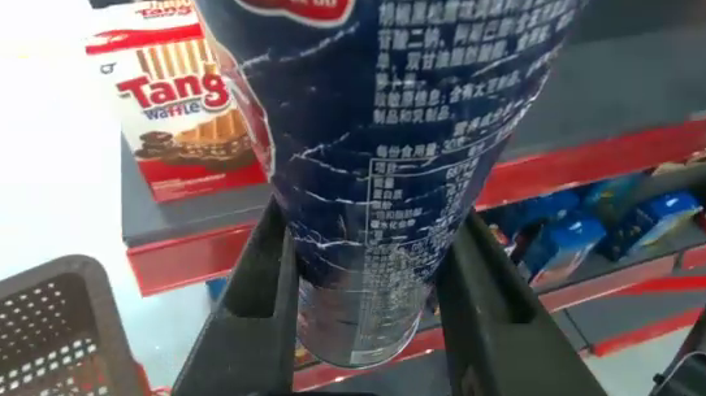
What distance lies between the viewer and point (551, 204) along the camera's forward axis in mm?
695

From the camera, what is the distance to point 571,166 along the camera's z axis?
414 mm

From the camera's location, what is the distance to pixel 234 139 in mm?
300

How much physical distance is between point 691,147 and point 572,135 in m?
0.133

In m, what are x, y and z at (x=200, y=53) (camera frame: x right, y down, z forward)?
(-0.088, -0.084, 0.244)

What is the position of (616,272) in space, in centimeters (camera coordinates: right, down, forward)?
(47.0, 13.3, 77.3)

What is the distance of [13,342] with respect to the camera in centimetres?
34.1

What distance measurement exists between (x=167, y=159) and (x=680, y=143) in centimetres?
48.0

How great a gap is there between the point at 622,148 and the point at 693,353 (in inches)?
7.98

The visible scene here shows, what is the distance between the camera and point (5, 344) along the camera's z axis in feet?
1.112

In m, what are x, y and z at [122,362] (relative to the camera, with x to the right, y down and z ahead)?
(-0.170, 0.122, 0.298)

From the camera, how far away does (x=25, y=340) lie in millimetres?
346

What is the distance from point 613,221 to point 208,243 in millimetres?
725

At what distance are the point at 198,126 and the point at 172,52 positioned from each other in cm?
5.5

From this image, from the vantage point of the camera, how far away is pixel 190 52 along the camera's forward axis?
0.242 metres

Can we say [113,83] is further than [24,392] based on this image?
No

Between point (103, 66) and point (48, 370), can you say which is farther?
point (48, 370)

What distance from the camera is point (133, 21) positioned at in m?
0.238

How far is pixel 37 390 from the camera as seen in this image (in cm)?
34.5

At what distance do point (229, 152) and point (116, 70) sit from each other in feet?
0.306

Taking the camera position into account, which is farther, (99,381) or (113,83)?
(99,381)
